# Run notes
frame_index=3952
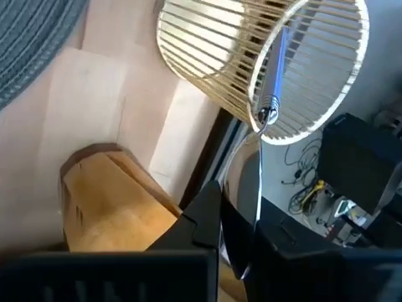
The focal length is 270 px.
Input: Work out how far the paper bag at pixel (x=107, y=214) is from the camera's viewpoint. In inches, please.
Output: 6 inches
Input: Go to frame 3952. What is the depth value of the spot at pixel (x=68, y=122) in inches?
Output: 8 inches
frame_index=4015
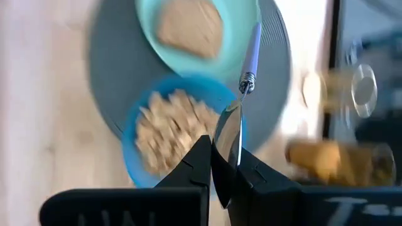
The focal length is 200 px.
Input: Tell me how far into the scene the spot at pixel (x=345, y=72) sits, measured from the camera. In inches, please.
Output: 16 inches
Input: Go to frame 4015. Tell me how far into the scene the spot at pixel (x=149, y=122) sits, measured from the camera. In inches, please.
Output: 11 inches
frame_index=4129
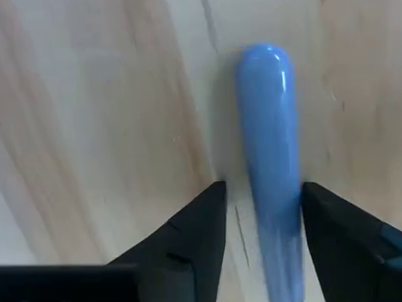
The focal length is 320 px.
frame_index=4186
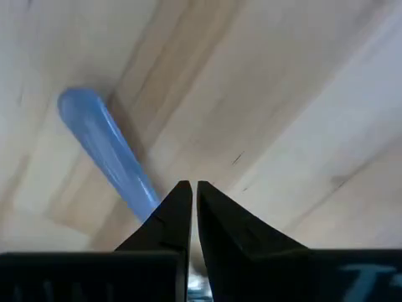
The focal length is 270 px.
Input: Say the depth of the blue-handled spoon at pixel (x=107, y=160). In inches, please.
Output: 5 inches
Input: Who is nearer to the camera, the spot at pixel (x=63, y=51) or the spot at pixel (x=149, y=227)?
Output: the spot at pixel (x=149, y=227)
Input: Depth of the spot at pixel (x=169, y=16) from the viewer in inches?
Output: 4 inches
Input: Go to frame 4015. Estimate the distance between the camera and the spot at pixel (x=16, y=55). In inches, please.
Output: 9 inches
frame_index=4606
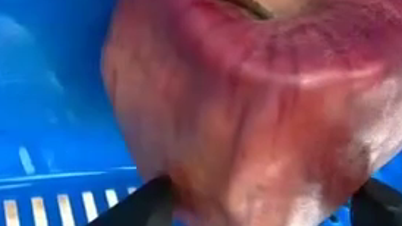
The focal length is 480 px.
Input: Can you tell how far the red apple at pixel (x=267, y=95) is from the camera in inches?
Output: 3 inches
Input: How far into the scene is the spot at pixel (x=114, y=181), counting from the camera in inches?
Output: 8 inches
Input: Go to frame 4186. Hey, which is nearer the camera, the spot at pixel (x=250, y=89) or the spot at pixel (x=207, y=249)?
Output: the spot at pixel (x=207, y=249)
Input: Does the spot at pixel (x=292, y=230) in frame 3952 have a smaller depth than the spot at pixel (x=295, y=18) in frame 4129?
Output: yes
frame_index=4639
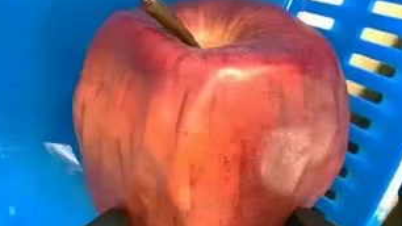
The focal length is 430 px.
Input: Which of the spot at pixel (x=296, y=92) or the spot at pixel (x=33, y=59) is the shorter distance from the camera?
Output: the spot at pixel (x=296, y=92)
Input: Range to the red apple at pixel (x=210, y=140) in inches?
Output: 3 inches
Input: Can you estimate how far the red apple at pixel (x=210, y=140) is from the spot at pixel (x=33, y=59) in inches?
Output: 4 inches
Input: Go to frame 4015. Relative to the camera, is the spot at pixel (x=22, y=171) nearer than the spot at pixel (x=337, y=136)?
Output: yes
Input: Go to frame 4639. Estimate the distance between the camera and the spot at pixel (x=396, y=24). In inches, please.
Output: 6 inches
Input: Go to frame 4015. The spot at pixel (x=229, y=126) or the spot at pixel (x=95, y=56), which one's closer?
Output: the spot at pixel (x=229, y=126)
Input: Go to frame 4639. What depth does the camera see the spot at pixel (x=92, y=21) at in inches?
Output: 6 inches
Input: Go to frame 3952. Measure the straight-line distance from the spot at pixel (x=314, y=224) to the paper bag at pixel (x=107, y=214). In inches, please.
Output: 133 inches
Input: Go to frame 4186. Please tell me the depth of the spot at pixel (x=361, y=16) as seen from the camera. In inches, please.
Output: 4 inches
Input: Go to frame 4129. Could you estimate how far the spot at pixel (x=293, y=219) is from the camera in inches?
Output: 4 inches
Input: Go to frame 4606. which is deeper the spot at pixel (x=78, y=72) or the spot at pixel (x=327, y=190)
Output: the spot at pixel (x=78, y=72)
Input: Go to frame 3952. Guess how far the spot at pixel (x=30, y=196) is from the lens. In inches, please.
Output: 8 inches
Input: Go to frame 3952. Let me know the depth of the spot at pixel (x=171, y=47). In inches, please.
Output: 8 inches
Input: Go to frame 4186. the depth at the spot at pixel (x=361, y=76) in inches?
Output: 4 inches
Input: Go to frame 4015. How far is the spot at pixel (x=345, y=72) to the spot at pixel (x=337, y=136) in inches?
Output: 7 inches
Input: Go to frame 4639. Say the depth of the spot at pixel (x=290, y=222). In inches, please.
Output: 4 inches
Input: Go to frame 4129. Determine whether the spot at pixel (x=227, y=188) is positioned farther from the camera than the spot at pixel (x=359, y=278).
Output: yes
